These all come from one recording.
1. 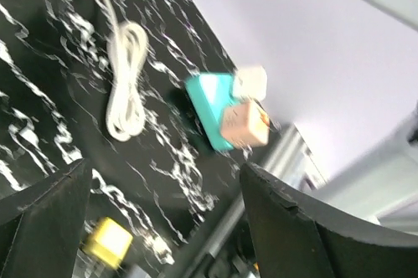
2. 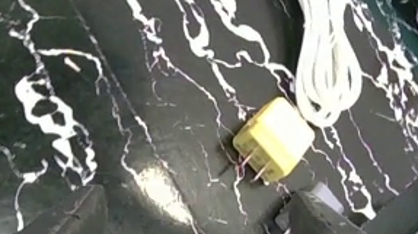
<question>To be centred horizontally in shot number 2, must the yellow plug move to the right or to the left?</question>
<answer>Left</answer>
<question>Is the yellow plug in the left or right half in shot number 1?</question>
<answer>Left</answer>
